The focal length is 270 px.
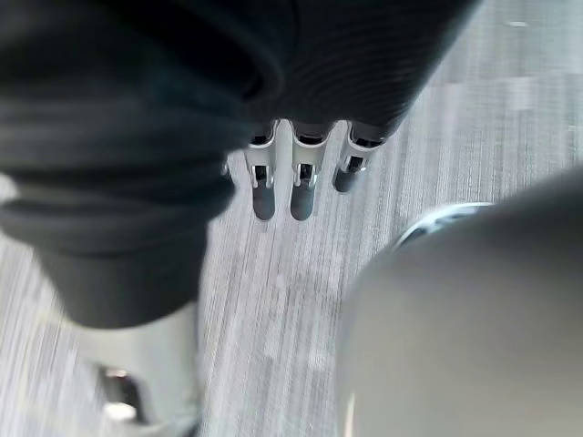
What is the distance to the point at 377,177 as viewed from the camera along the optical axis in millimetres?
557

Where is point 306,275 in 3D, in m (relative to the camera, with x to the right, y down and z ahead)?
(0.046, 0.100, 0.572)

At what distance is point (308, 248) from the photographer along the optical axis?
58.3 centimetres

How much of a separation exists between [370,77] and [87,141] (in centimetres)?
5.6

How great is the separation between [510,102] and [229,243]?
622 mm

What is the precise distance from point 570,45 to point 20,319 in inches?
64.51

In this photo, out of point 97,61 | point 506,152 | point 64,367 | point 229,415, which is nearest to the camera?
point 97,61

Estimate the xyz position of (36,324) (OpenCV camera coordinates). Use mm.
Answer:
(-822, 324, 905)

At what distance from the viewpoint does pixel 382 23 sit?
51 mm

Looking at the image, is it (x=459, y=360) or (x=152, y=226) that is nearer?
(x=152, y=226)

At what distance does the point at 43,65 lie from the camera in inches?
1.34

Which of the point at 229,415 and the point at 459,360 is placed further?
the point at 229,415

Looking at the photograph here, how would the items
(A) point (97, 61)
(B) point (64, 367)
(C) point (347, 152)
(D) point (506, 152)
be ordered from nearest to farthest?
(A) point (97, 61) → (C) point (347, 152) → (D) point (506, 152) → (B) point (64, 367)

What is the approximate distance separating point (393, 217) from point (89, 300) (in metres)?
0.541

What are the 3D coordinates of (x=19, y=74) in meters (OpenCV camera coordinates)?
(-0.033, -0.019, 0.034)

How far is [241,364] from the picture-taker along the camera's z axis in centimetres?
58.7

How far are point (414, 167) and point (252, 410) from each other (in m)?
0.582

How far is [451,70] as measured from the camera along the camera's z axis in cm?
54.2

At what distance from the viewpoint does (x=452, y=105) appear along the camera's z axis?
52.9 cm

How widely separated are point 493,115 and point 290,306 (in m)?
0.524

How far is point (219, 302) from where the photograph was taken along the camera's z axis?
0.639m

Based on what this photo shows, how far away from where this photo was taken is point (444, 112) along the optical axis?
532mm

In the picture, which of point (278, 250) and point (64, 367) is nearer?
point (278, 250)
